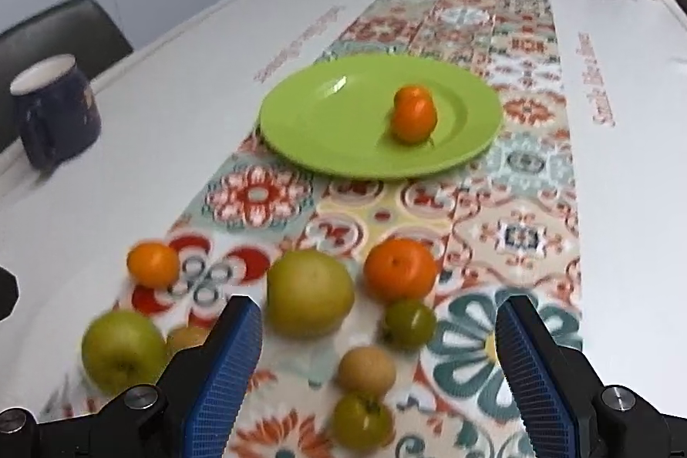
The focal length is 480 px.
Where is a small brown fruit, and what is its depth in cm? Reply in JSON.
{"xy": [365, 371], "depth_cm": 21.8}
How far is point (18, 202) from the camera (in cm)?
35.7
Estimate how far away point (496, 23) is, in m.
0.66
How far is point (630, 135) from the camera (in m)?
0.42
